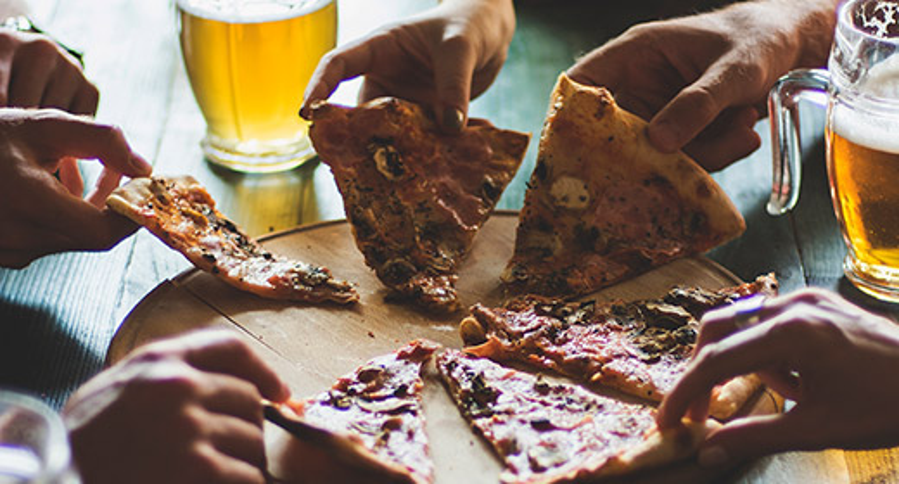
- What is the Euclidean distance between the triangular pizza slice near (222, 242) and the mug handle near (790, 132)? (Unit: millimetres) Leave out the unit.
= 317
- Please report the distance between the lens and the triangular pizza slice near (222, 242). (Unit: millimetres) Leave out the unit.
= 848
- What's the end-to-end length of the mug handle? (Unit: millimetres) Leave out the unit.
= 81
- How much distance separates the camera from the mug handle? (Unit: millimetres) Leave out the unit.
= 873
